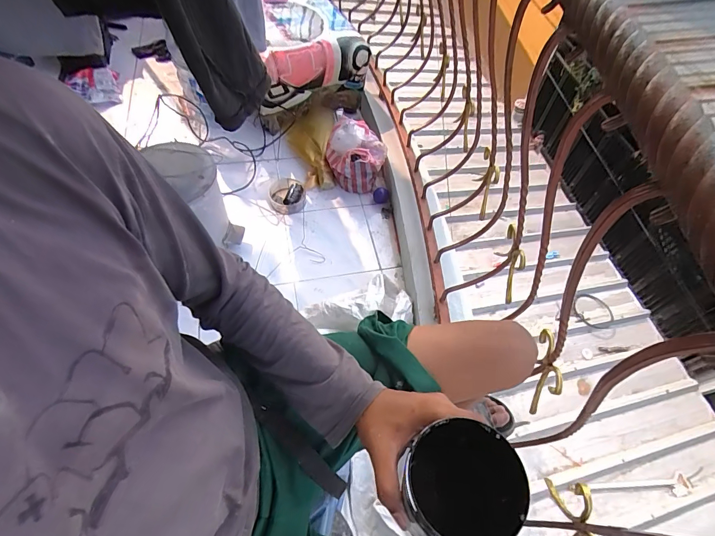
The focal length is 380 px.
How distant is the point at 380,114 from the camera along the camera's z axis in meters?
1.672

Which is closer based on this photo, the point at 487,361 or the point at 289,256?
the point at 487,361

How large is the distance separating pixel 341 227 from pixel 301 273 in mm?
265

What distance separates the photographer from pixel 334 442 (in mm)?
432

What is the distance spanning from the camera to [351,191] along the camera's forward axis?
1.502 meters

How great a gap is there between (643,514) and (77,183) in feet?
8.670

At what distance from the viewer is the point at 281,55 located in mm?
1370

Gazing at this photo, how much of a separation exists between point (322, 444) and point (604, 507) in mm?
2206

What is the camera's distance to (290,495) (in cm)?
44.0

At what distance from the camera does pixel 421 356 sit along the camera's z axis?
52.0 cm

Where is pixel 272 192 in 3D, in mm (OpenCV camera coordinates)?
(-325, -287, 1459)

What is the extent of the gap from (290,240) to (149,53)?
4.293ft

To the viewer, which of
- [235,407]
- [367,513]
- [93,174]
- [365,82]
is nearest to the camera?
[93,174]

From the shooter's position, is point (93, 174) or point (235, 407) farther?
point (235, 407)

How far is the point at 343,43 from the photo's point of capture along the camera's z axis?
1.527 meters

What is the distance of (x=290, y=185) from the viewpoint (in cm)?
147.2

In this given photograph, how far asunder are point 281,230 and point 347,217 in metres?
0.259

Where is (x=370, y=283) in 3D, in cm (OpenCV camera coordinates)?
(4.3, 5.1, 122.7)

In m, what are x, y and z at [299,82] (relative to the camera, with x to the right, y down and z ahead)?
(-0.224, -0.723, 1.484)

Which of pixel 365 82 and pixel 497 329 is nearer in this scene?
pixel 497 329

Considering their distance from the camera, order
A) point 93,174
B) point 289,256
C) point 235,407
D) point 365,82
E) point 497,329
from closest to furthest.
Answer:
point 93,174, point 235,407, point 497,329, point 289,256, point 365,82

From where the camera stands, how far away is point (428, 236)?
1.189 meters

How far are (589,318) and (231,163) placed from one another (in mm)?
2405
